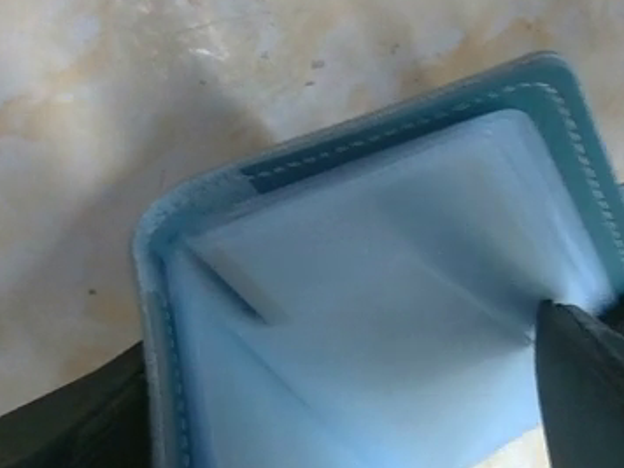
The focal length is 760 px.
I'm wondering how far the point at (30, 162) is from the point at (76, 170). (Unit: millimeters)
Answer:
8 mm
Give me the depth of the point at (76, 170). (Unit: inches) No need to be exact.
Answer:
6 in
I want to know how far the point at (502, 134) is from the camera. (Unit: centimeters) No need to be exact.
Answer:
13 cm
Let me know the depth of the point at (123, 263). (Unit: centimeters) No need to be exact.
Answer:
16 cm
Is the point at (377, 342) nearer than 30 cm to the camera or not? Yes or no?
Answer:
yes
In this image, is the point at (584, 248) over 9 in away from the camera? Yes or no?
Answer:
no
